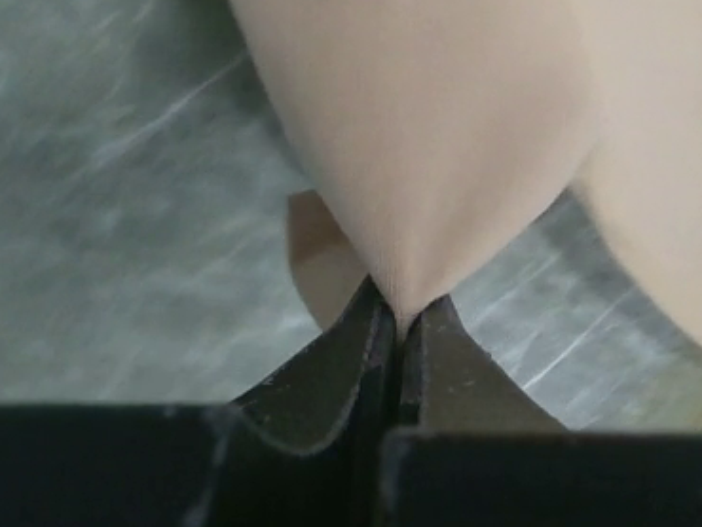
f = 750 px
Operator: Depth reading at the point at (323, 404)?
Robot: Approx. 8.2 cm.
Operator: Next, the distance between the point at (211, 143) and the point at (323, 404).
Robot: Approx. 21.2 cm.
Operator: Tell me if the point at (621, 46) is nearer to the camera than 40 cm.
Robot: Yep.
